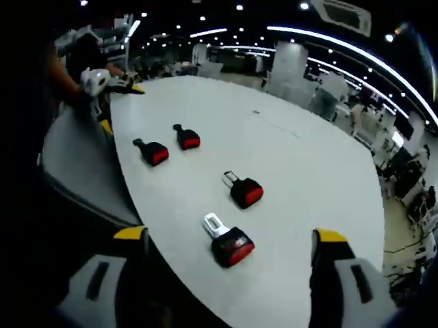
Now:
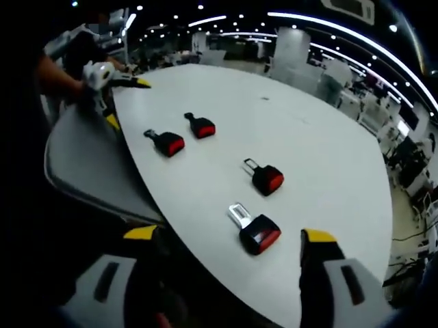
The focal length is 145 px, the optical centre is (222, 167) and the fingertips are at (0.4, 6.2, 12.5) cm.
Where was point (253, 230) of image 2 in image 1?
[225, 242]
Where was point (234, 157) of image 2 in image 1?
[216, 169]
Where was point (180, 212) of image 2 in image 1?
[158, 219]
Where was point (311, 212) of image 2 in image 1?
[291, 224]
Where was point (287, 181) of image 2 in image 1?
[267, 195]
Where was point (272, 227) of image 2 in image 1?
[244, 241]
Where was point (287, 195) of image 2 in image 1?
[267, 207]
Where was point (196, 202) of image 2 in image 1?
[174, 211]
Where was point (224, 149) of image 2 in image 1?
[207, 162]
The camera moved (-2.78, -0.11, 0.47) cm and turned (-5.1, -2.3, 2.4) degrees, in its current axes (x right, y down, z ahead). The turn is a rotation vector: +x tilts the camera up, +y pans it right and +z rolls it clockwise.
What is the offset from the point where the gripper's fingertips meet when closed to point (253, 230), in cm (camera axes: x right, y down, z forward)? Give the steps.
Same point in image 1: (225, 242)
Lens distortion: too large to triangulate
Depth by eye ~ 18.5 cm
Right of the camera ~ 4.2 cm
Down from the camera ~ 8.7 cm
Offset = (right, down, depth) - fingertips = (4.2, 8.7, 18.5) - (0.4, 6.2, 12.5) = (3.8, 2.5, 6.0) cm
Would the fingertips close on that exact spot? no
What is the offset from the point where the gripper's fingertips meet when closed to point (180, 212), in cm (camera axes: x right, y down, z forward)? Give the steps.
Same point in image 1: (158, 219)
Lens distortion: too large to triangulate
Depth by eye ~ 22.3 cm
Right of the camera ~ -7.0 cm
Down from the camera ~ 7.3 cm
Offset = (right, down, depth) - fingertips = (-7.0, 7.3, 22.3) - (0.4, 6.2, 12.5) = (-7.4, 1.1, 9.8) cm
Would the fingertips close on that exact spot? no
